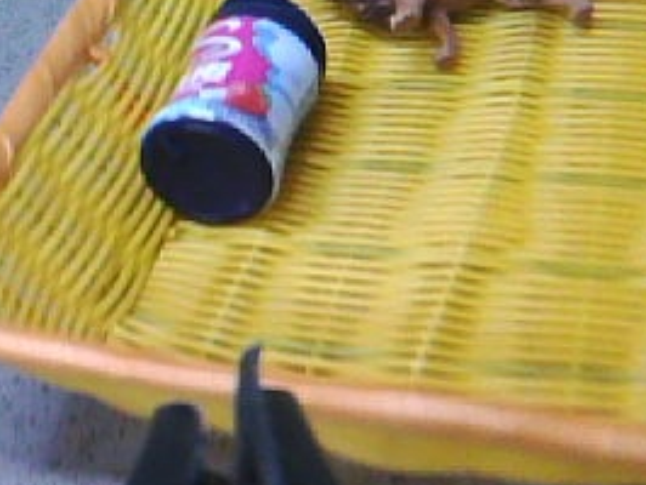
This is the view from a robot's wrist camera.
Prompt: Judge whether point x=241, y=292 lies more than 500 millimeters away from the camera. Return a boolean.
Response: False

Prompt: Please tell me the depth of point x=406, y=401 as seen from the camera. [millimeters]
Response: 276

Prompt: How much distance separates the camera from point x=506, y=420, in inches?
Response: 10.7

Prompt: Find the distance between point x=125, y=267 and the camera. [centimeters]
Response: 38.1

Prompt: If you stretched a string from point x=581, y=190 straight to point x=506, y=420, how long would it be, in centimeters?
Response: 16.0

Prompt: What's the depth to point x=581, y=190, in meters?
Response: 0.414

